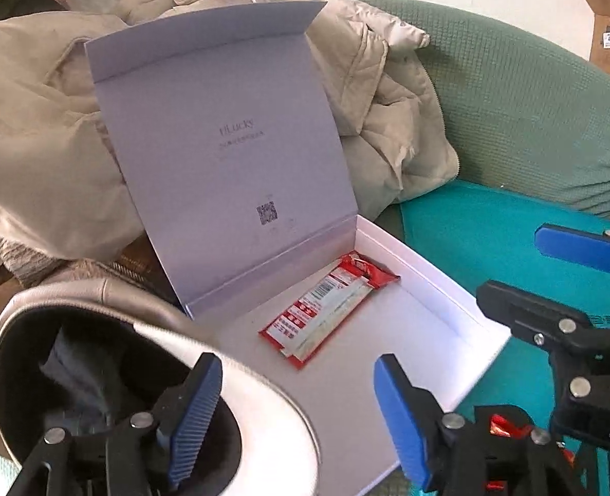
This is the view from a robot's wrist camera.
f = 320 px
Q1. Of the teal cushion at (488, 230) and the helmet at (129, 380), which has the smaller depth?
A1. the helmet

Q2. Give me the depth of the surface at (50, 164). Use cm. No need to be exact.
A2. 17 centimetres

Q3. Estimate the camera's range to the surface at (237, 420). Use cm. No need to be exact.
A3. 17 centimetres

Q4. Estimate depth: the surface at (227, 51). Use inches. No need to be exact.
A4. 10 inches

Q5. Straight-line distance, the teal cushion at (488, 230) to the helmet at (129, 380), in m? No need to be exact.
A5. 0.47 metres

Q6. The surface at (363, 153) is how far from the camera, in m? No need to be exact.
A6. 0.37 metres

